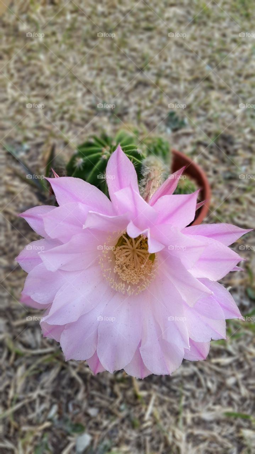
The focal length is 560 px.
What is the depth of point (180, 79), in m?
0.530
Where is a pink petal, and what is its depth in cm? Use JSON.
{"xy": [118, 331], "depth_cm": 26.9}
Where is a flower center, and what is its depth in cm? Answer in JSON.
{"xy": [128, 264], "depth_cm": 30.4}
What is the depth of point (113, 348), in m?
0.266
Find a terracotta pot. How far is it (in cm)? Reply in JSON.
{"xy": [198, 178], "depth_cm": 43.8}
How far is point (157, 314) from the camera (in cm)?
27.3
